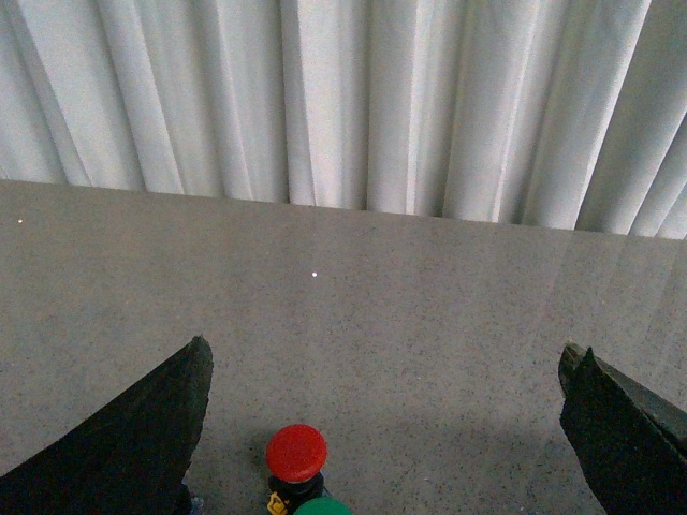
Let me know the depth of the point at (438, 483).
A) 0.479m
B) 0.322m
B
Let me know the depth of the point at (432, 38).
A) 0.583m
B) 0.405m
A
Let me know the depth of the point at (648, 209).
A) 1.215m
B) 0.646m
B
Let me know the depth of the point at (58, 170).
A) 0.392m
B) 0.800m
B
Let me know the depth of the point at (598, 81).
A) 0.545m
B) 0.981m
A
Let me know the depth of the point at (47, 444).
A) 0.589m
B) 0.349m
B
